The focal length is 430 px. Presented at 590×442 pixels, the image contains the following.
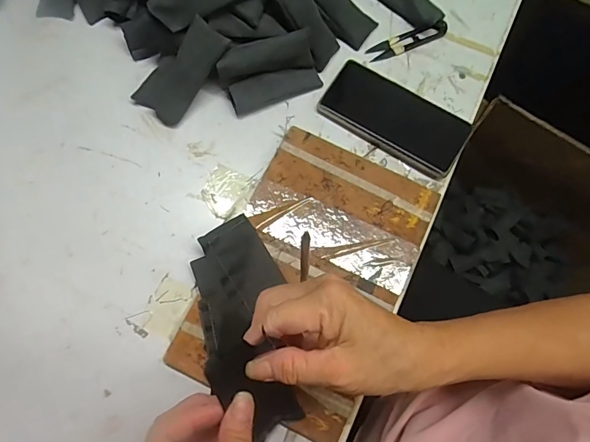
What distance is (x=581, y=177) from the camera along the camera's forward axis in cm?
82.8

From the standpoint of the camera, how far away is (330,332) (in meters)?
0.243

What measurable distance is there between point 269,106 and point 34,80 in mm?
269

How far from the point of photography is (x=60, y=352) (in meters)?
0.410

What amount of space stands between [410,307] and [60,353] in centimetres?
43.5

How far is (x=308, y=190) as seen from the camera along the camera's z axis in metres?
0.446

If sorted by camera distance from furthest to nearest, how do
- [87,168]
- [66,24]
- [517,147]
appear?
1. [517,147]
2. [66,24]
3. [87,168]

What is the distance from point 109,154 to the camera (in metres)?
0.464

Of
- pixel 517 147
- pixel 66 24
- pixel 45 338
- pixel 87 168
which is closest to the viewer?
pixel 45 338

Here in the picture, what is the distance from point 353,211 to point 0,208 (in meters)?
0.365

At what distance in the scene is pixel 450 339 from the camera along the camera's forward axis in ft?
0.855

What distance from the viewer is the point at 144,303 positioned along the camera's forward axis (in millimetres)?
424

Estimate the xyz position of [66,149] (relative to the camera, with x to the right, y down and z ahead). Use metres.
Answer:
(-0.247, -0.078, 0.463)

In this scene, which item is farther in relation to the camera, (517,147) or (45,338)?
(517,147)

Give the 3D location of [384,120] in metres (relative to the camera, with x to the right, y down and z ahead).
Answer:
(0.100, -0.112, 0.477)

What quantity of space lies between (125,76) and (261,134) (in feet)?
0.566

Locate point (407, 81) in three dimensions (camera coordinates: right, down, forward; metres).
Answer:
(0.129, -0.160, 0.490)

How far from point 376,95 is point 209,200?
0.717ft

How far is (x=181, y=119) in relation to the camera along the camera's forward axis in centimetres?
47.6

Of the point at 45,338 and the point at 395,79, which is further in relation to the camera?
the point at 395,79

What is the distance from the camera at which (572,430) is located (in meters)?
0.237
